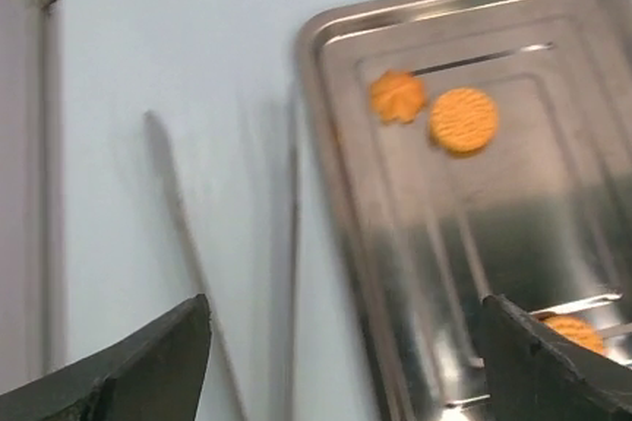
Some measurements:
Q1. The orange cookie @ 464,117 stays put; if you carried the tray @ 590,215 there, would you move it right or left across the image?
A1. Left

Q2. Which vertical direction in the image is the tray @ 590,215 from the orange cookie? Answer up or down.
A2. Down

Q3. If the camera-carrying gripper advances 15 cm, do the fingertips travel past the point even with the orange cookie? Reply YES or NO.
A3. NO

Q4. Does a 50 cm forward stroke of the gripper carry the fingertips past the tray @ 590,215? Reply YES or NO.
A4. YES

